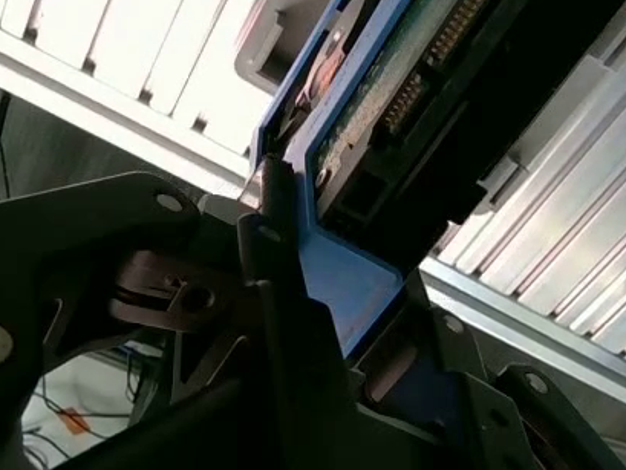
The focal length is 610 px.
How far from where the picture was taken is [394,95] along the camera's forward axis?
4.85 inches

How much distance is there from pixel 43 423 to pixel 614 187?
1.419m

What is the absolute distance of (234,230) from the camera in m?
0.118

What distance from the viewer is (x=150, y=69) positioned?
1.299ft

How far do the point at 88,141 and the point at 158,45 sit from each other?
36.92 inches

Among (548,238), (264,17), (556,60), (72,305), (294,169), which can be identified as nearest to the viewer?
(72,305)

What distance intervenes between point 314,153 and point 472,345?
65 mm

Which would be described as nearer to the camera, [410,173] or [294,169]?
[410,173]

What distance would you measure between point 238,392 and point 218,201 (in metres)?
0.053

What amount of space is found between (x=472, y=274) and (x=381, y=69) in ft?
1.177

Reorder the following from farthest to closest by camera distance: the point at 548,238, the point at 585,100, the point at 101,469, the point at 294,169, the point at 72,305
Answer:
the point at 548,238
the point at 585,100
the point at 294,169
the point at 72,305
the point at 101,469

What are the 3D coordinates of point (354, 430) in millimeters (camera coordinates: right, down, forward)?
(5, 25, 77)

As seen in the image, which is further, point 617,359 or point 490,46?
point 617,359

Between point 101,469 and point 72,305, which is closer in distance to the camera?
point 101,469

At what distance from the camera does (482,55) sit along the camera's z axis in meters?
0.115

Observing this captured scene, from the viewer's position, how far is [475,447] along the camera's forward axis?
0.086m

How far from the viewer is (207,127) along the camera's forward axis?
0.414 m

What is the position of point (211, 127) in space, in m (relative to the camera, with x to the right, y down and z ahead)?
(-0.069, -0.072, 0.414)

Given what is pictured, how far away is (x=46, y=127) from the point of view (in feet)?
4.036

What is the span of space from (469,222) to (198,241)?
0.369 meters

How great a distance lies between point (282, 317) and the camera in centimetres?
9.1

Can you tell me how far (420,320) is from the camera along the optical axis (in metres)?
0.128

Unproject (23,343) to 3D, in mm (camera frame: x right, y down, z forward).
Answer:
(-34, 13, 69)
